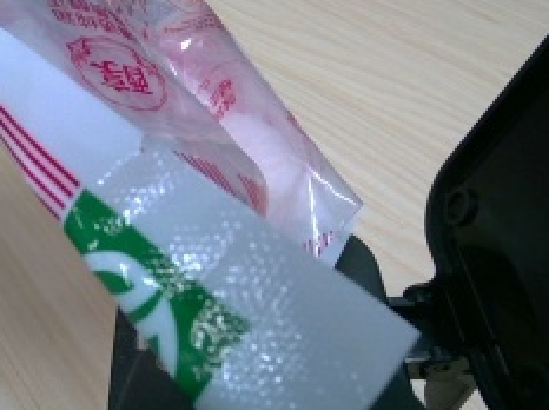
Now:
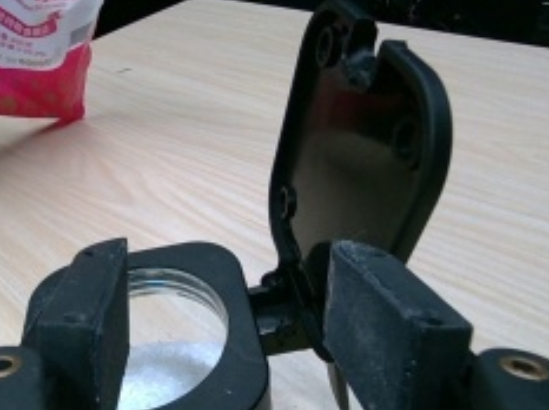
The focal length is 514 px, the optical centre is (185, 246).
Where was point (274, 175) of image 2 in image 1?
[450, 169]
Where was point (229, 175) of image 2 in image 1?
[311, 114]
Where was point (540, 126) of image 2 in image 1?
out of view
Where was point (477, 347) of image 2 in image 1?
out of view
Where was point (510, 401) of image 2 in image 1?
on the gripper
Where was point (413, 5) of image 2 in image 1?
out of view
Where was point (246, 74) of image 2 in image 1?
out of view
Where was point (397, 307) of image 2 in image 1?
on the gripper
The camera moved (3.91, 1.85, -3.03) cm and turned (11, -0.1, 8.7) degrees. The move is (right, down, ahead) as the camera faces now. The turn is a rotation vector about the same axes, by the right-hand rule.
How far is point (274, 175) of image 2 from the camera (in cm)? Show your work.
Same point in image 1: (450, 169)
Lens distortion: small
With the camera's turn undone = (450, 169) rotated by (-11, 0.1, -8.7) degrees = (439, 229)
Disparity in x = 439 - 274 = 165 px
Pixels from centre = 439 - 185 = 254 px
Depth = (focal length · move right - pixels from centre · move ahead) / disparity = (514 · 3.91 - 254 · (-3.03)) / 165 = (2009.74 - (-769.62)) / 165 = 2779.36 / 165 = 16.8 cm
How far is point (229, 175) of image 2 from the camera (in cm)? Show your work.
Same point in image 1: (311, 114)
Lens distortion: small
With the camera's turn undone = (311, 114) rotated by (-11, 0.1, -8.7) degrees = (294, 198)
Disparity in x = 294 - 229 = 65 px
Pixels from centre = 294 - 185 = 109 px
Depth = (focal length · move right - pixels from centre · move ahead) / disparity = (514 · 3.91 - 109 · (-3.03)) / 65 = (2009.74 - (-330.27)) / 65 = 2340.01 / 65 = 36.0 cm
